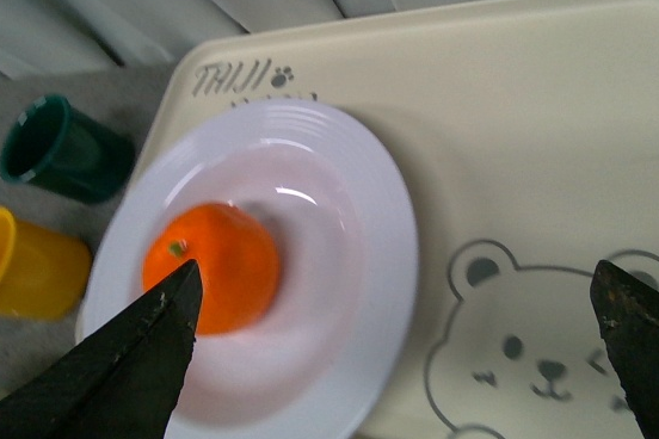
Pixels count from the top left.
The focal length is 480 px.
Q1. To drag the green cup away from the centre of the photo, which way should it be pulled, left or right?
A1. Left

Q2. Swinging the camera to the right, is the green cup lost from view later or earlier than the middle of the current shot?
A2. Earlier

